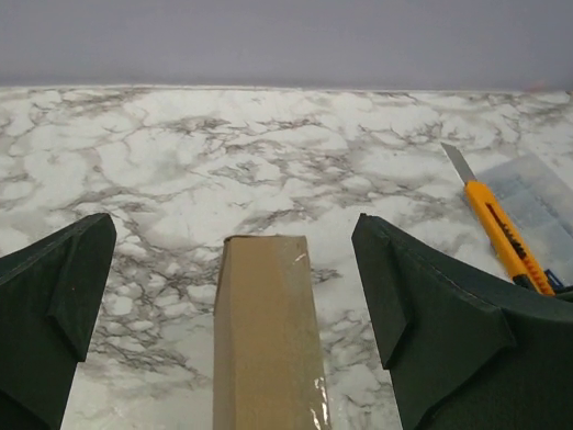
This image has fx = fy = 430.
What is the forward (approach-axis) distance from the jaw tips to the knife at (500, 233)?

118 millimetres.

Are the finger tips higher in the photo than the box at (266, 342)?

Yes.

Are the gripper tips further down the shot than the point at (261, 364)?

No.

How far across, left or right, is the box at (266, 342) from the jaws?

16 millimetres to the right.

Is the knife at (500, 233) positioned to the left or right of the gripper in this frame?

Right.

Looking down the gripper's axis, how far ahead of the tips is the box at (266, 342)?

14 millimetres.

